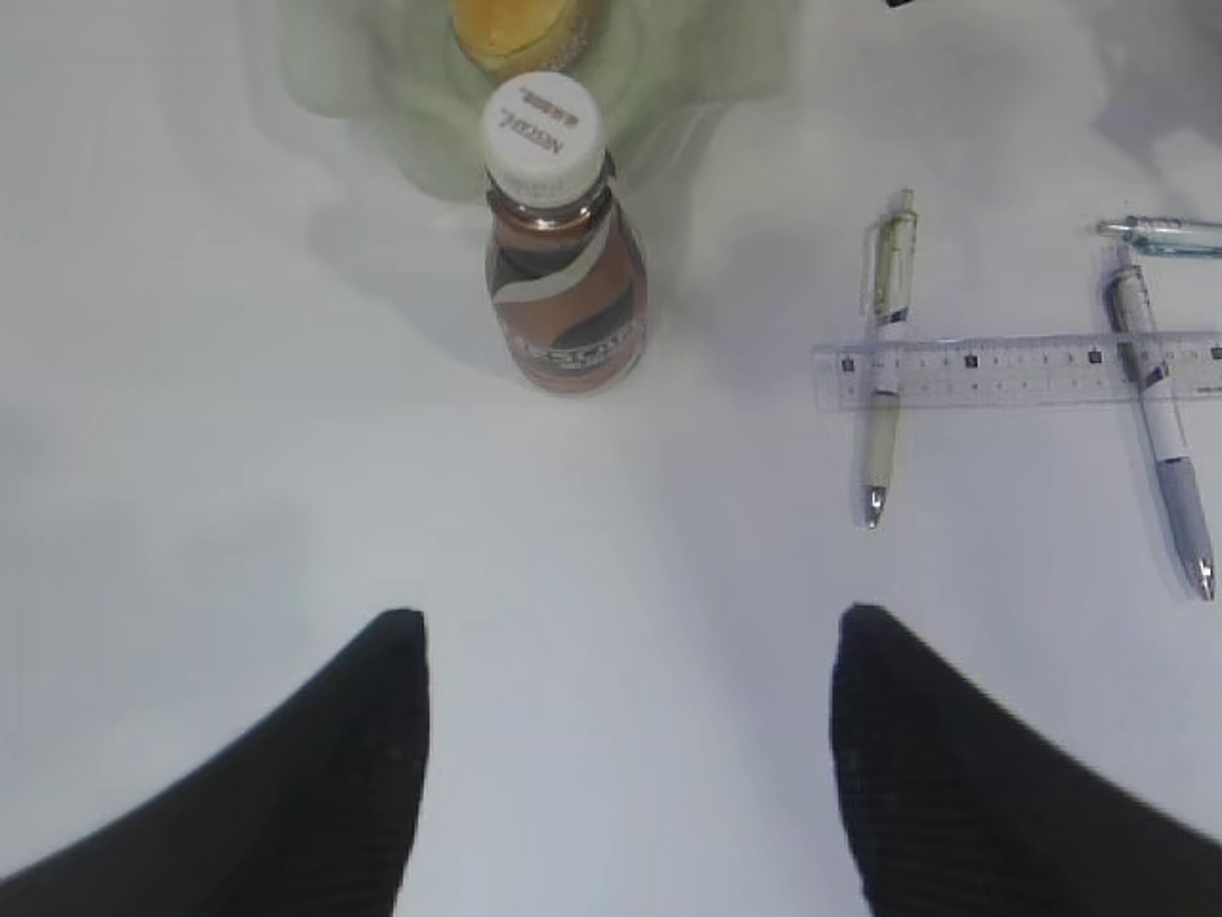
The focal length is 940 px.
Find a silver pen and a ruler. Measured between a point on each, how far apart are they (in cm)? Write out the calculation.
Silver pen: pixel (1131, 310), depth ≈ 39.3 cm
Ruler: pixel (1062, 367), depth ≈ 39.2 cm
Difference across the image ≈ 3.7 cm
Depth difference = 39.3 - 39.2 = 0.1 cm
Distance = √(difference across the image² + depth difference²) = √(3.7² + 0.1²) = 3.7 cm
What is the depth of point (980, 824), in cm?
7.7
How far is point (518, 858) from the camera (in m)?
0.35
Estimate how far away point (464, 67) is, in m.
0.43
